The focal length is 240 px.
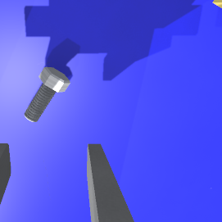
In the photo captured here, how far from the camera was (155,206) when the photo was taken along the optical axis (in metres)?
0.242

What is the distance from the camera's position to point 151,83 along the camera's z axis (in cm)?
18.7

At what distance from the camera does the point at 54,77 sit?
151 millimetres

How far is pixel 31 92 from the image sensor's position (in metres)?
0.171

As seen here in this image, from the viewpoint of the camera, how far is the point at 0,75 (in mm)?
160

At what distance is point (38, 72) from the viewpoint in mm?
165
